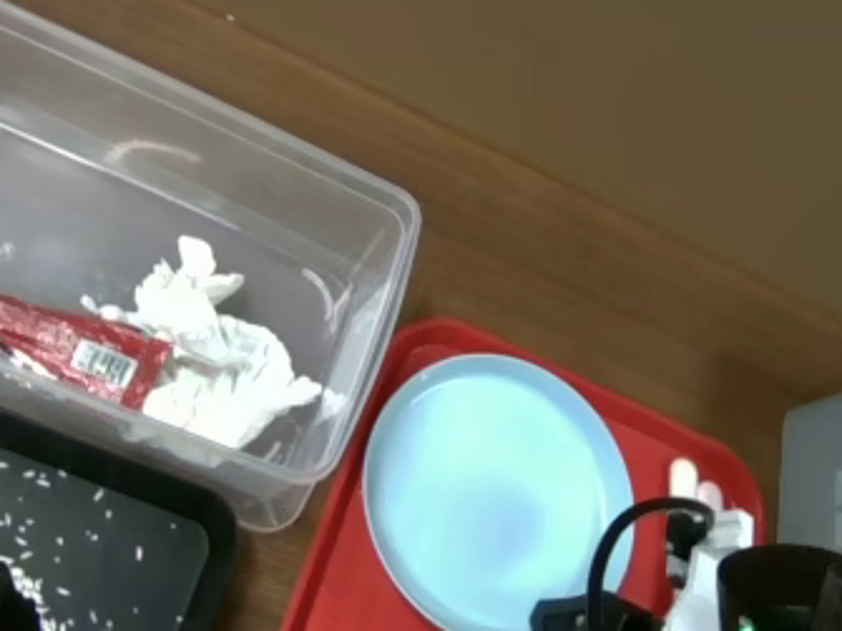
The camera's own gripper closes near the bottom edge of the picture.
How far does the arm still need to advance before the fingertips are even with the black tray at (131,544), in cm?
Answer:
27.1 cm.
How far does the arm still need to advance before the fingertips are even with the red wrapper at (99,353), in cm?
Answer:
31.9 cm.
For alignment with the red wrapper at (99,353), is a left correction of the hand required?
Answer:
yes
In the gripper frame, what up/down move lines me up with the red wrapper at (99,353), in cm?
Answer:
Shift 14.2 cm down.
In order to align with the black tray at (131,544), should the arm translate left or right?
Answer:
Pretty sure it's left.
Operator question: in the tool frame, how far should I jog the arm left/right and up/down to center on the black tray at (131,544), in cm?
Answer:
Move the gripper 16.0 cm left and 23.4 cm down.
